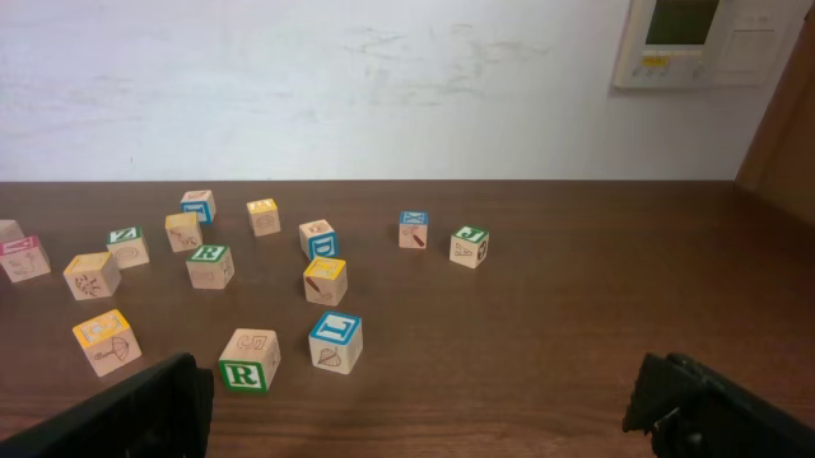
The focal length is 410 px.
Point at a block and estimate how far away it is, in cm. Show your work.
Location: (335, 339)
Edges: (329, 369), (343, 314)
Span in pixels = sqrt((343 - 329)^2 + (369 - 314)^2) = 57 px
True span: about 4.1 cm
Distance from the camera = focal length * true span / span in pixels = 410 * 4.1 / 57 = 29.5 cm
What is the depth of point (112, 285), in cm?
38.8
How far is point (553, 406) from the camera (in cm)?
28.6
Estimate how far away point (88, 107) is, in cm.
56.0
